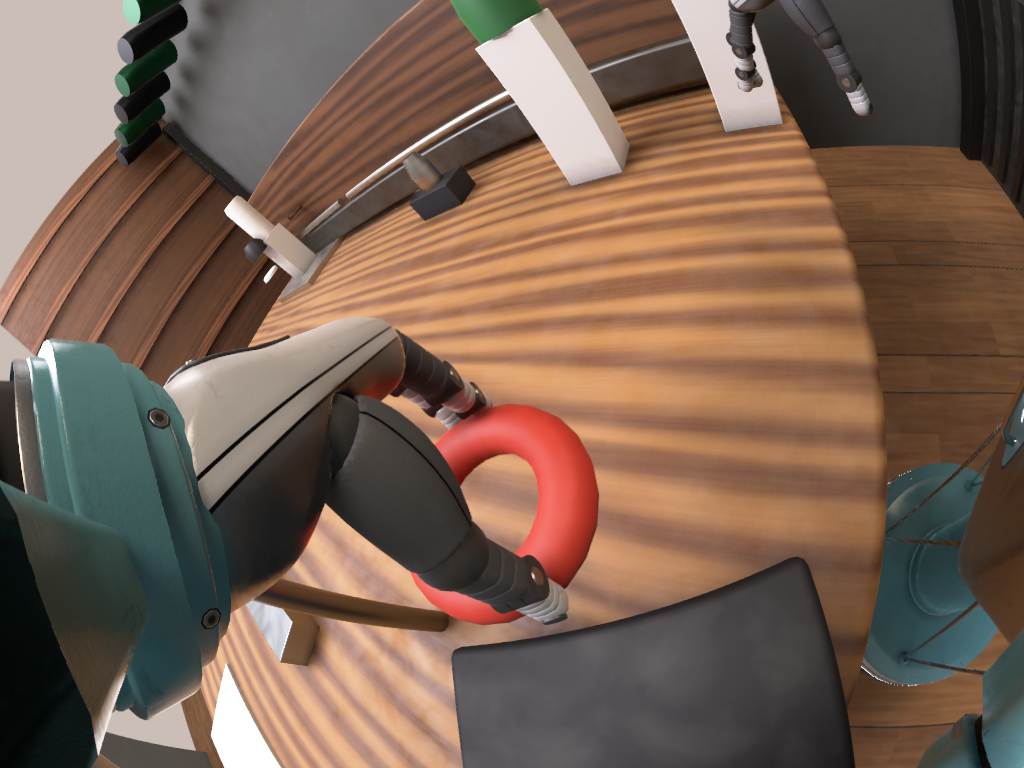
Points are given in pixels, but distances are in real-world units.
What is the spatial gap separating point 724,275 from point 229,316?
278.8cm

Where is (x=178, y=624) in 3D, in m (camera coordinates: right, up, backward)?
(-0.042, -0.030, -0.029)

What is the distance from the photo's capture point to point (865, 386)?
0.192 meters

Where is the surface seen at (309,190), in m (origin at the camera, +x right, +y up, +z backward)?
(-0.793, 0.757, -1.245)

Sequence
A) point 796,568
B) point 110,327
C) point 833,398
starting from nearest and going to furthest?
1. point 796,568
2. point 833,398
3. point 110,327

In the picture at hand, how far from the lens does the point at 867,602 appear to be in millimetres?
132

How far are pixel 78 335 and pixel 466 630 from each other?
2790mm

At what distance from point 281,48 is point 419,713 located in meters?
2.191

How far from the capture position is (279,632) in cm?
33.9

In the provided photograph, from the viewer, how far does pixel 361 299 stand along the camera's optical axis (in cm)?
80.5

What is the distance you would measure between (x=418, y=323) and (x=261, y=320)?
2.379m

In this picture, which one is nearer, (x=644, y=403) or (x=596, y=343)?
(x=644, y=403)

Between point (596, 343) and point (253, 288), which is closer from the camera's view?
point (596, 343)

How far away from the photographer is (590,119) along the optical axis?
43.1 centimetres

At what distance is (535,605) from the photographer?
11.8 cm

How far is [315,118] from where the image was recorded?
0.916 metres

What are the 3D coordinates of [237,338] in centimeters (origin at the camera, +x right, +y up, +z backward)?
(-186.2, 30.9, -216.3)

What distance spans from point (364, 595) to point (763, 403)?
417 millimetres

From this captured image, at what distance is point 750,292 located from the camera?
0.939 ft

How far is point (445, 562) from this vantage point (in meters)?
0.091

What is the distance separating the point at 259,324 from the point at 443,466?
2837mm

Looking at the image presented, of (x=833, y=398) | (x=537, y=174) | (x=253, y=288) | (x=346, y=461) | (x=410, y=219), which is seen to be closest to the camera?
(x=346, y=461)
